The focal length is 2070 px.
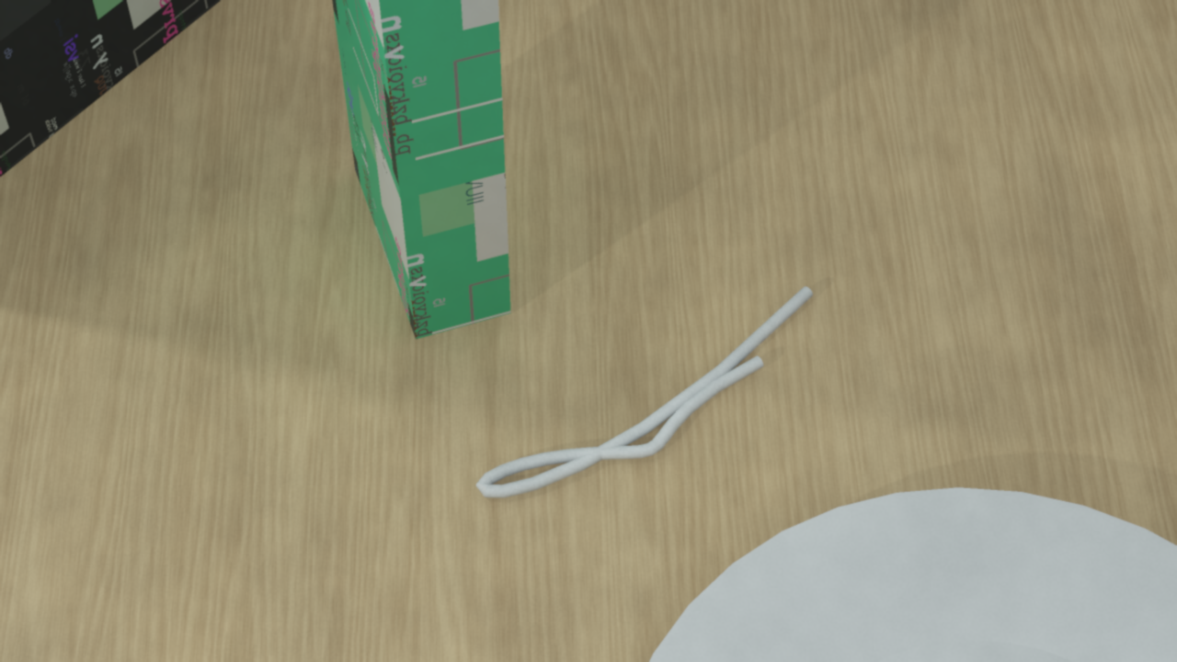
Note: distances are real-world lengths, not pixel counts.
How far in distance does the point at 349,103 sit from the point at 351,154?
5.2 cm

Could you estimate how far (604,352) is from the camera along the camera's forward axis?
756 millimetres

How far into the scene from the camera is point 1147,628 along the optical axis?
2.240 feet

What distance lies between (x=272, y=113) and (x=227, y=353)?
4.52 inches

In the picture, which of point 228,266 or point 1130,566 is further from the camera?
point 228,266

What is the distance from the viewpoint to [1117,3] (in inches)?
33.72

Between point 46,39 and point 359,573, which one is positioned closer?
point 359,573

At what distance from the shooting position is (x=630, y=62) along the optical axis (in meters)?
0.84

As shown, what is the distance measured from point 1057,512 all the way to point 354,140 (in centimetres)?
29.0

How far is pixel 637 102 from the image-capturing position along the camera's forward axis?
0.82 metres

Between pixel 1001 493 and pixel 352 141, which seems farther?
pixel 352 141

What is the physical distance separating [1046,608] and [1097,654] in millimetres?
22

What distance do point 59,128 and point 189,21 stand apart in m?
0.07

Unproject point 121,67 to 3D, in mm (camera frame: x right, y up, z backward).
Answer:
(-186, 105, -823)

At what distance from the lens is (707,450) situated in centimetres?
73.2

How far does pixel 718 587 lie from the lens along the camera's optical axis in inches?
26.98

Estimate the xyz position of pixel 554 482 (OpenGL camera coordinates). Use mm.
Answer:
(-12, -53, -722)

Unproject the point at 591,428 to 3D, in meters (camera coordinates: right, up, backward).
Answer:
(0.001, -0.035, -0.737)

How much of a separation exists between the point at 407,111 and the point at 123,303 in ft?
0.56

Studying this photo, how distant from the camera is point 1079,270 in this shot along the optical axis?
778mm

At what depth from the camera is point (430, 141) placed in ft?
2.20
